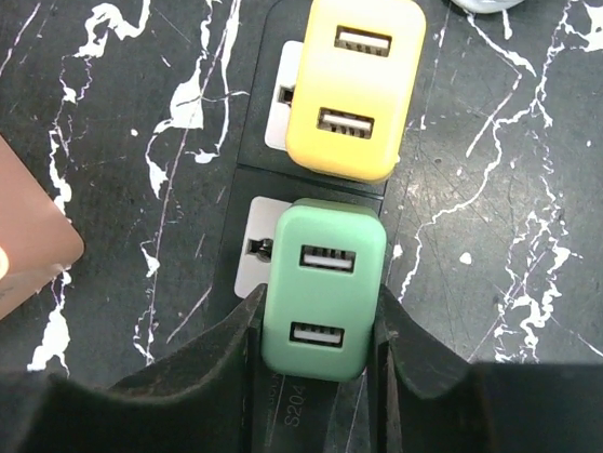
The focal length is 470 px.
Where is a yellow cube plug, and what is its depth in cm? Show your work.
Pixel: (366, 24)
Opposite edges: (299, 71), (410, 96)
Size in pixels = sqrt((410 - 299)**2 + (96 - 71)**2) = 114 px
Actual size ~ 2.5 cm
Depth = focal length * actual size / size in pixels = 470 * 2.5 / 114 = 10.3 cm
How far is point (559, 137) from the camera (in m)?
0.18
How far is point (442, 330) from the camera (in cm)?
18.6
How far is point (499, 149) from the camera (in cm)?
17.8
